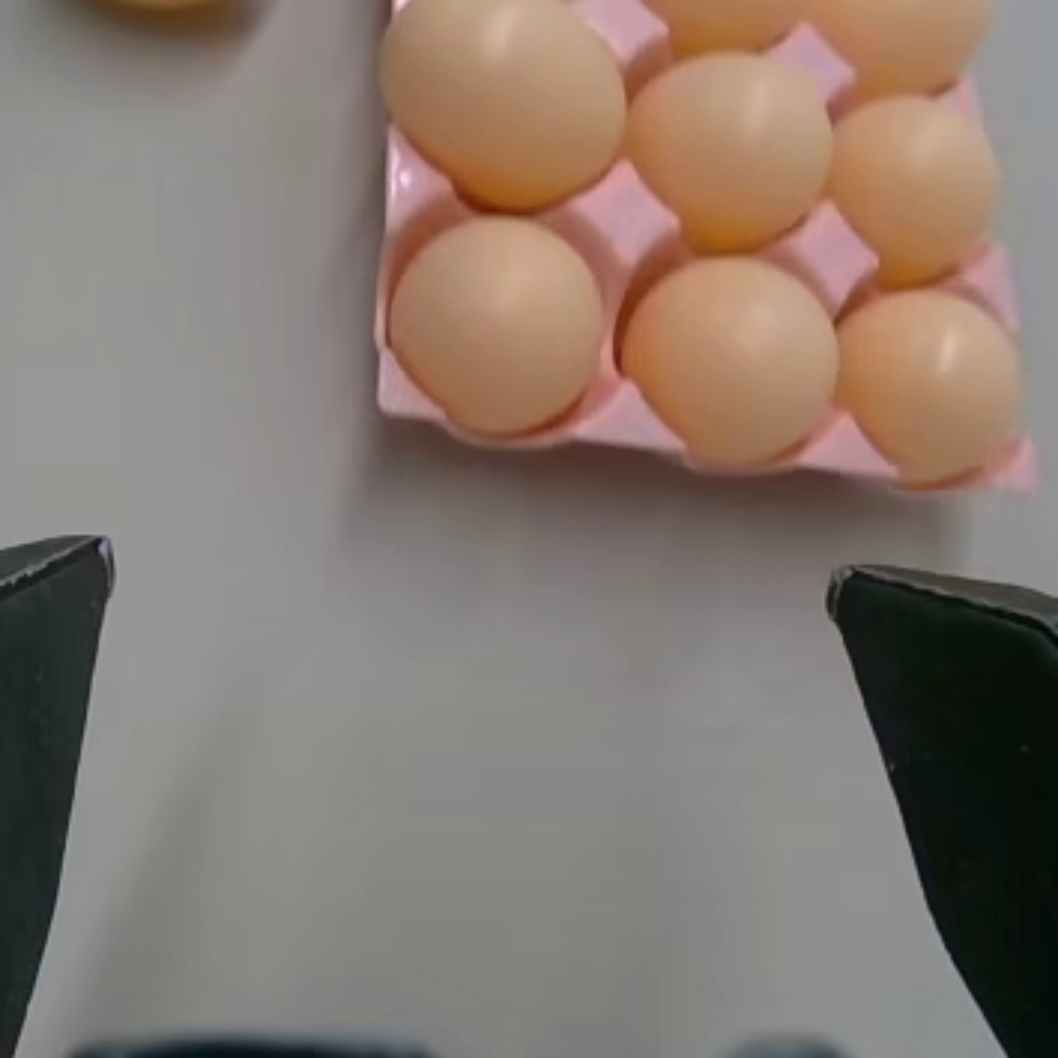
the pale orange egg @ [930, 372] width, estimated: 38 mm.
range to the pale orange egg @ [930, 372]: 222 mm.
